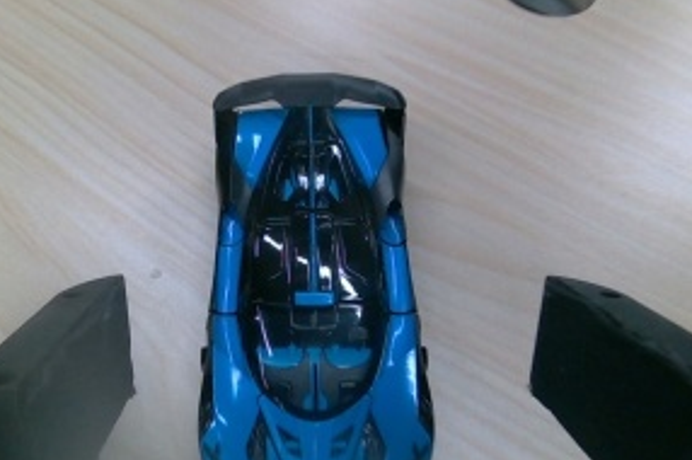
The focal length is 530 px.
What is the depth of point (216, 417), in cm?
14.7
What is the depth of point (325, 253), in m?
0.162
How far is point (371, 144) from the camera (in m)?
0.175
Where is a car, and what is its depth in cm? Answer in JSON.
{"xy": [315, 422], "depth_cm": 14.5}
